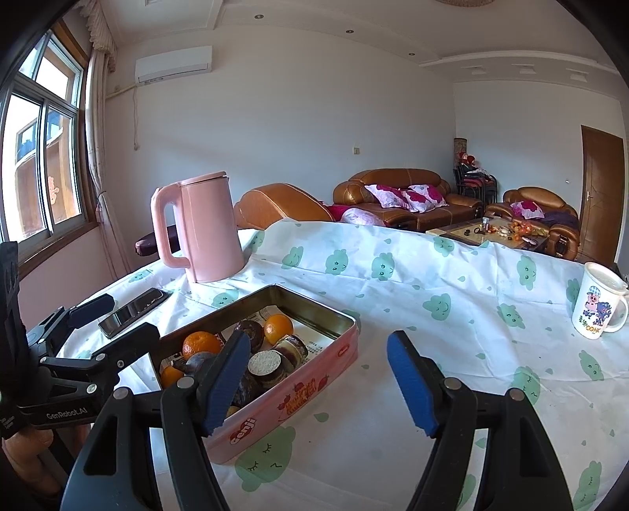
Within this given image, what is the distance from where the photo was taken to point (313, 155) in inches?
99.21

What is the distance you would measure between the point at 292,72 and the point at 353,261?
2741 millimetres

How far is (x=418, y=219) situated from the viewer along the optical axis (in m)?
2.307

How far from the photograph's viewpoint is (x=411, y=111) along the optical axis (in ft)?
9.544

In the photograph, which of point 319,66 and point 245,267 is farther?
point 319,66

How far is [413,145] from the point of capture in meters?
3.120

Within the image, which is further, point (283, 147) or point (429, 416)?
point (283, 147)

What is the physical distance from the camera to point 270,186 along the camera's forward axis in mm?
1531

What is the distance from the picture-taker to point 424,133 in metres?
3.157

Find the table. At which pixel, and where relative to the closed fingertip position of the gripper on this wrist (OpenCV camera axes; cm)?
(452, 315), offset (19.2, 2.7, 17.3)

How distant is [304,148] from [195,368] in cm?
268.2

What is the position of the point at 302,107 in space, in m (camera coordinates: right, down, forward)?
(-0.169, -1.834, 2.252)

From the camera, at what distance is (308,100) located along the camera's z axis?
2250 millimetres

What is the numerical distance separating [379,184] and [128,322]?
2836 millimetres

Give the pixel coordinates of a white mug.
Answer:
(600, 307)

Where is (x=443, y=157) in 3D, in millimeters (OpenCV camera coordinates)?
(2222, -1994, 3502)

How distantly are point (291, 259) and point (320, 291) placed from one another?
0.132 m

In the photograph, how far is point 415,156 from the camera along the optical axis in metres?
3.196

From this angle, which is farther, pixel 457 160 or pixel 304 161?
pixel 457 160
